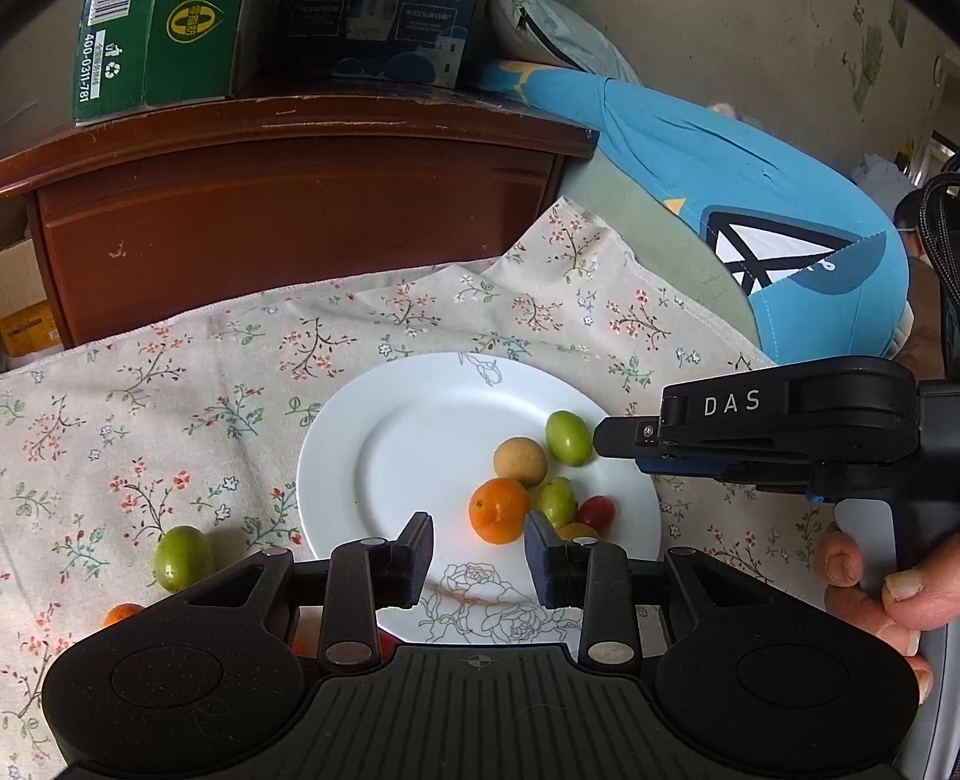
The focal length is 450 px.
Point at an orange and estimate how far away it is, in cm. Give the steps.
Pixel: (499, 510)
Edges: (488, 543), (507, 478)
Span in pixels = sqrt((507 - 488)^2 + (543 - 478)^2) = 68 px
Real span ≈ 3.4 cm
Depth = focal length * real span / span in pixels = 450 * 3.4 / 68 = 22.5 cm
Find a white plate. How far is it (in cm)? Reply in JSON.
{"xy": [384, 455], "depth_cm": 24.5}
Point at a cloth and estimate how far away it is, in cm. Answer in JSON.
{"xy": [179, 384], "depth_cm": 24.7}
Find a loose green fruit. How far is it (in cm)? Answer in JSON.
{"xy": [182, 558], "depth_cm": 15.5}
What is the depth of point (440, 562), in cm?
20.9
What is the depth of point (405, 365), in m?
0.289
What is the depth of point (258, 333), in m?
0.284
